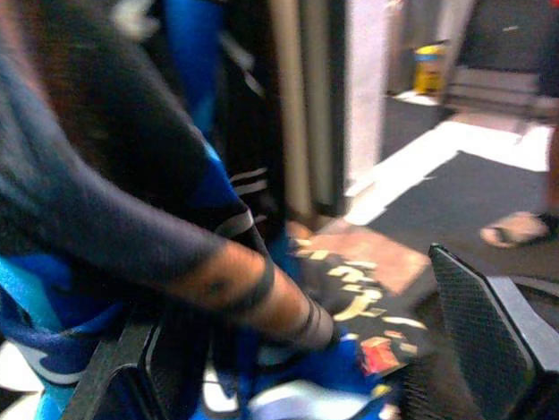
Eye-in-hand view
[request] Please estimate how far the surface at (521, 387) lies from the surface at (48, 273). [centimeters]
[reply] Approx. 9.1 cm.
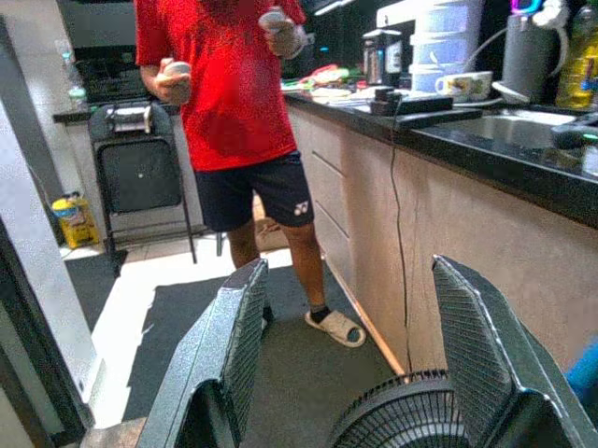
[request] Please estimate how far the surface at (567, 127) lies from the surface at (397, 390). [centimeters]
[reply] Approx. 45.2 cm.
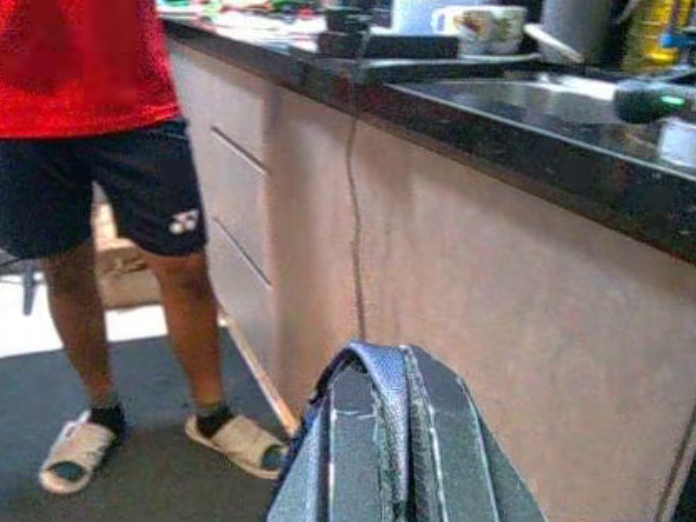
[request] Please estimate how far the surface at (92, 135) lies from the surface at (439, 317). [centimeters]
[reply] Approx. 61.7 cm.
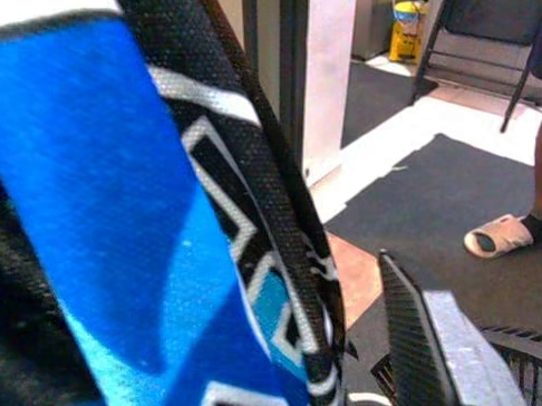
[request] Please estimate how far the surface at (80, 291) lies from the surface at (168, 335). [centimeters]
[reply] Approx. 1.4 cm.
